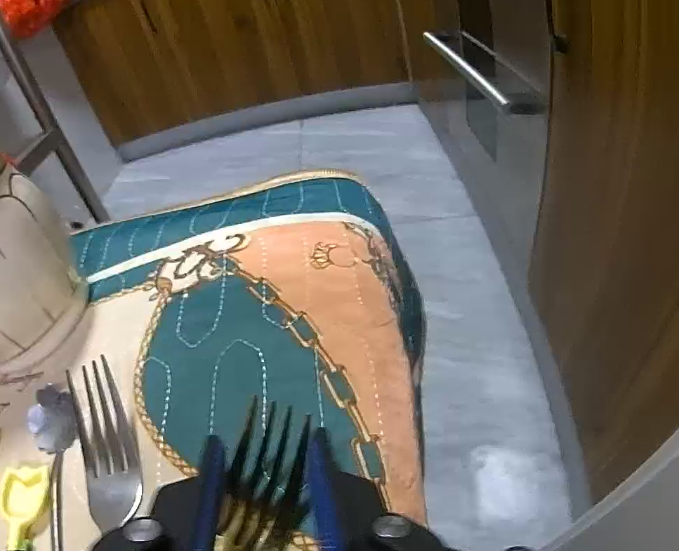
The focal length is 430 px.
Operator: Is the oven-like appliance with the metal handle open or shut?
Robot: It is shut.
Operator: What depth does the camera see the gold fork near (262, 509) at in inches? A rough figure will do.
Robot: About 4 inches.
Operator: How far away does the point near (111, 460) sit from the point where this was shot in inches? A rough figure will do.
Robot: It's about 5 inches away.
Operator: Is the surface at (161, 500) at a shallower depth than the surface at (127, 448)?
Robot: Yes.
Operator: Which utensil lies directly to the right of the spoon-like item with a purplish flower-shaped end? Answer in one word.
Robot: Fork
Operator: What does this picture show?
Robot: A gripper holds a fork over a patterned teal, peach and cream cloth surface with other utensils on it, in a room with wooden cabinets and a grey tiled floor.
